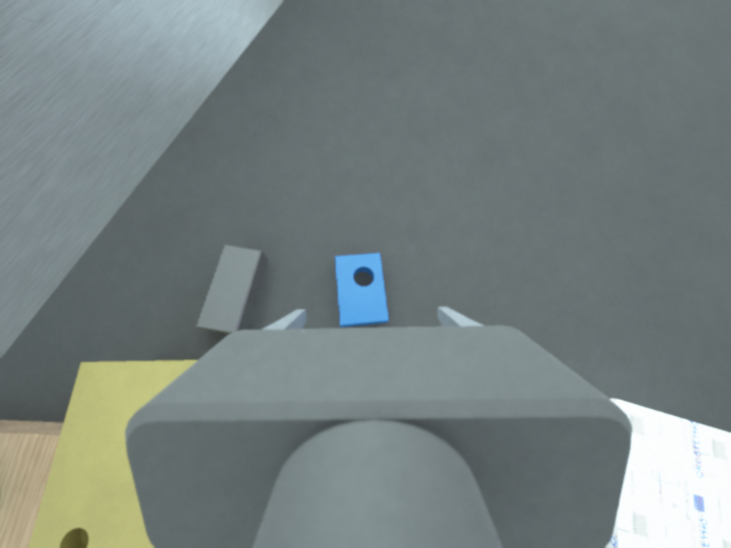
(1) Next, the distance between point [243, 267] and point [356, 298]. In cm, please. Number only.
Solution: 10
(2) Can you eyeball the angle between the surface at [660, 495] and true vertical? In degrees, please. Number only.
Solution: 90
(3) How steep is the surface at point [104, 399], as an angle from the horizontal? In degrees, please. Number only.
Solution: 0
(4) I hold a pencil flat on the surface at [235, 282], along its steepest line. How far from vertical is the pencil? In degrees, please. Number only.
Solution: 90
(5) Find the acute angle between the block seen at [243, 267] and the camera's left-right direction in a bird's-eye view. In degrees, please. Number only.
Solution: 81
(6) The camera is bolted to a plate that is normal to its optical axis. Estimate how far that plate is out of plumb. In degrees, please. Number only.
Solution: 72
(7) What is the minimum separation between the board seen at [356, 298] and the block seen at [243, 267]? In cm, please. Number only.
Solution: 6
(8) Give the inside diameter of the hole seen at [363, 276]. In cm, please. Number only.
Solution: 2
